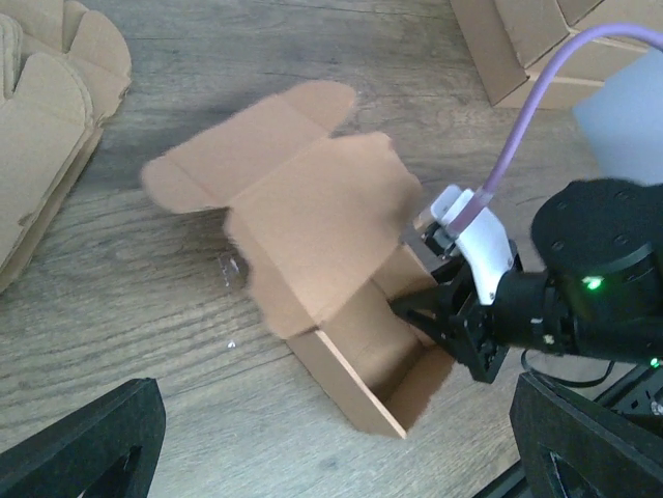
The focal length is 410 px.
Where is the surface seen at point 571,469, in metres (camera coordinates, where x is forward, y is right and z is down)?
(0.079, 0.046, 0.042)

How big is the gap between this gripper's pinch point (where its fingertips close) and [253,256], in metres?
0.178

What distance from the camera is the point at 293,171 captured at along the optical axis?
0.278 meters

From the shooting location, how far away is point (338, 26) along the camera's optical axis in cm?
47.0

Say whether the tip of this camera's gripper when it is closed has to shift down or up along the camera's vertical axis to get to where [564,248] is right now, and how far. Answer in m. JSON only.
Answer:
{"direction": "up", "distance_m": 0.037}

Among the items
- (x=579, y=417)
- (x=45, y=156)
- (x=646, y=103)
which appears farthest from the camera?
(x=646, y=103)

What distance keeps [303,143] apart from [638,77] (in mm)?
615

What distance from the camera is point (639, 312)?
20.3 centimetres

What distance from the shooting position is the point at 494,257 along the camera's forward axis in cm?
28.7

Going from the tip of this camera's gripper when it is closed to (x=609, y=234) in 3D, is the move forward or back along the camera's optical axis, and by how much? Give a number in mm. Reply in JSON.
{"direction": "forward", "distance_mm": 93}

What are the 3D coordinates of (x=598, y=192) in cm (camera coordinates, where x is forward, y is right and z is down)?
(20.5, 13.4, -3.1)

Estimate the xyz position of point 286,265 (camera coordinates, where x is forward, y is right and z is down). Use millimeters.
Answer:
(267, -32, 8)

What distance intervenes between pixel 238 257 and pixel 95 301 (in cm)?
10.7

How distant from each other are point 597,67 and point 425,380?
49.6 cm

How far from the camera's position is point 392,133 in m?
0.456

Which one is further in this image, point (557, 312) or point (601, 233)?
point (557, 312)

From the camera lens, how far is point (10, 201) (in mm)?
257

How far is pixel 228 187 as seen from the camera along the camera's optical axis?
251mm

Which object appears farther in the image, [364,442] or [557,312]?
[364,442]

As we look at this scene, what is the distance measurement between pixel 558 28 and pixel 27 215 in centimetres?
55.0

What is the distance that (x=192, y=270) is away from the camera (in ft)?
1.029

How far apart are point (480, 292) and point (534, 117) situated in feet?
1.407

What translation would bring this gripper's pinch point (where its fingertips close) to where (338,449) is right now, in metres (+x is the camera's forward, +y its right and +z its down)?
(0.228, 0.001, 0.123)

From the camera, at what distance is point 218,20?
396mm

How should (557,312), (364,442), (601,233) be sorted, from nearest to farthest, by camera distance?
(601,233) → (557,312) → (364,442)

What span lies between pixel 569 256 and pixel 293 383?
0.220 metres

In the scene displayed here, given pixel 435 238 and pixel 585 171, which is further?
pixel 585 171
